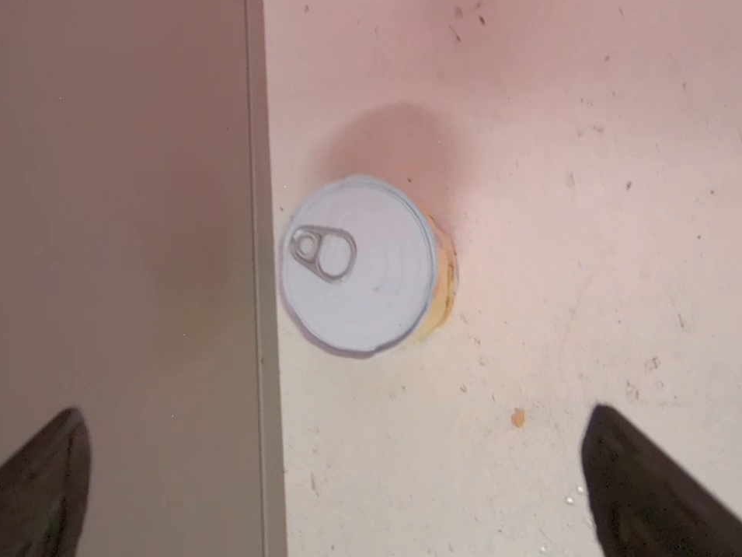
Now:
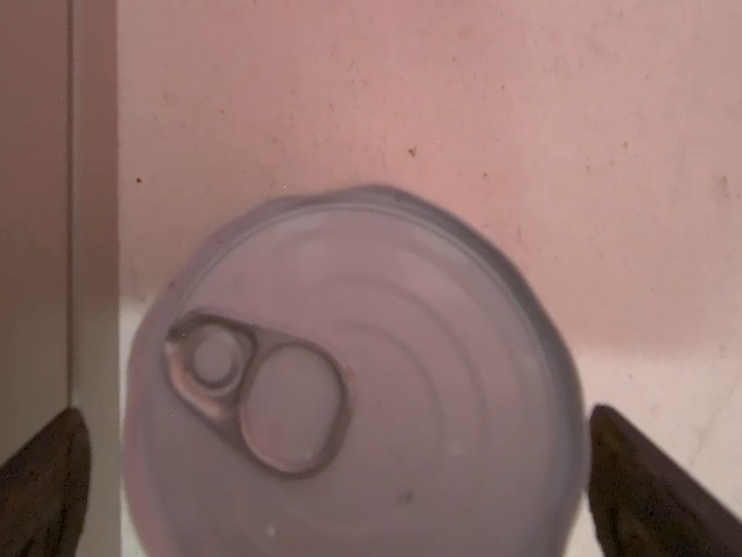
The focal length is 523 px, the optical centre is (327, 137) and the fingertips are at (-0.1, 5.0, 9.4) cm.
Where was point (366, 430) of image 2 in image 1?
[361, 261]
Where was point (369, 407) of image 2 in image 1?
[361, 253]
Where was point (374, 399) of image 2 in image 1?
[363, 250]
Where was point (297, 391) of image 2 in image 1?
[336, 249]
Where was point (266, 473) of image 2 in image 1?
[326, 277]
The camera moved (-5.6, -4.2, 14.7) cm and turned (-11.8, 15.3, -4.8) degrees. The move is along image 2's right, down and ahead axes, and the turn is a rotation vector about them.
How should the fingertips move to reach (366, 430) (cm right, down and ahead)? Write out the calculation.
Same point in image 1: (361, 261)
Lens distortion: small
Without the rotation = (361, 261) rotated by (11.8, -15.3, 4.8) degrees = (214, 148)
Parallax in y = 148 - 430 = -282 px
Pixels from centre = 148 - 137 = 11 px
Depth = (focal length * move down - pixels from centre * move ahead) / parallax = (523 * (-4.2) - 11 * 14.7) / (-282) = (-2196.6 - 161.7) / (-282) = -2358.3 / (-282) = 8.4 cm
Right of the camera ≈ 0.6 cm
Down from the camera ≈ 4.4 cm
From the fingertips = (right, down, depth) - fingertips = (0.6, 4.4, 8.4) - (-0.1, 5.0, 9.4) = (0.7, -0.6, -1.0) cm
Would the fingertips close on that exact spot? maybe
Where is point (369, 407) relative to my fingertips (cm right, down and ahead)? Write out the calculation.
Same point in image 1: (361, 253)
Lens distortion: small
Without the rotation = (361, 253) rotated by (11.8, -15.3, 4.8) degrees = (215, 141)
Parallax in y = 141 - 407 = -266 px
Pixels from centre = 141 - 137 = 4 px
Depth = (focal length * move down - pixels from centre * move ahead) / parallax = (523 * (-4.2) - 4 * 14.7) / (-266) = (-2196.6 - 58.8) / (-266) = -2255.4 / (-266) = 8.5 cm
Right of the camera ≈ 0.7 cm
Down from the camera ≈ 4.1 cm
From the fingertips = (right, down, depth) - fingertips = (0.7, 4.1, 8.5) - (-0.1, 5.0, 9.4) = (0.8, -0.9, -0.9) cm
Would the fingertips close on that exact spot? maybe
